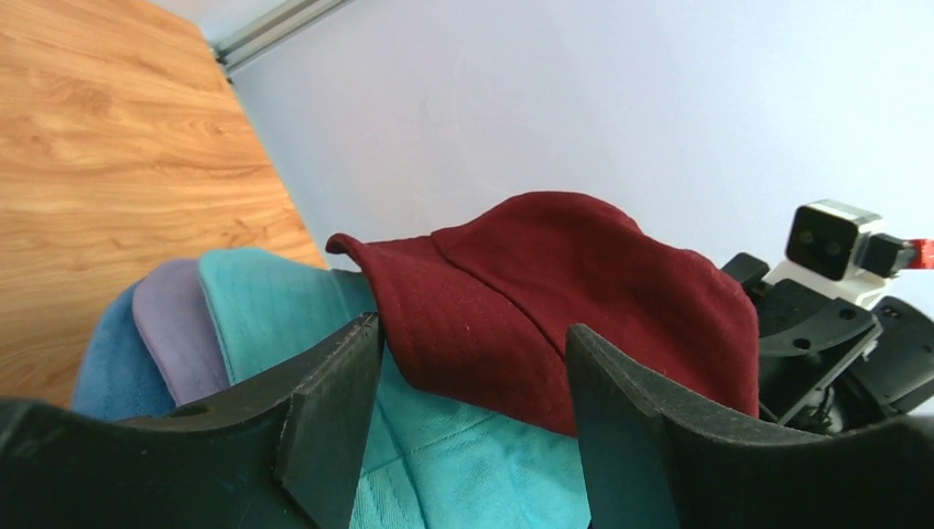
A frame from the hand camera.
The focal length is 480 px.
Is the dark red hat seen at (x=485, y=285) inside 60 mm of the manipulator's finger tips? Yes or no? yes
